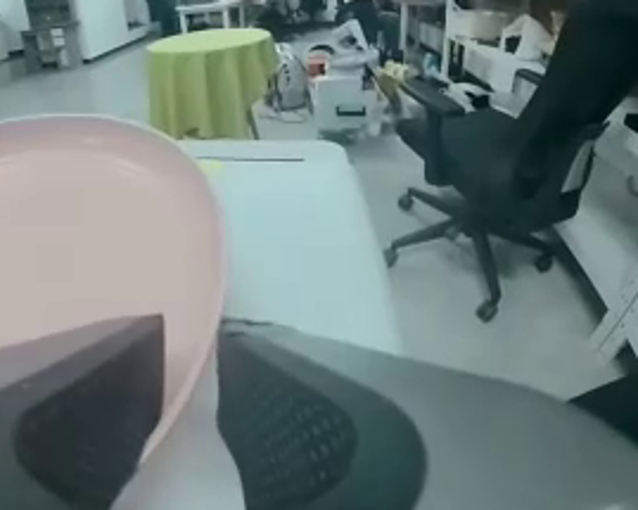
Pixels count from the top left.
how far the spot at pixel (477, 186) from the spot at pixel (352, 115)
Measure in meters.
1.147
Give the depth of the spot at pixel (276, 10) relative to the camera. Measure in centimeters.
439.9
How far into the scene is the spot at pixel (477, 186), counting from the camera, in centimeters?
106.0
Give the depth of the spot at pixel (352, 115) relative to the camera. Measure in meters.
2.006
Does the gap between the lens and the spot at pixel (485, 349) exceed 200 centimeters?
No.
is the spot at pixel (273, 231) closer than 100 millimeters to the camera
No.
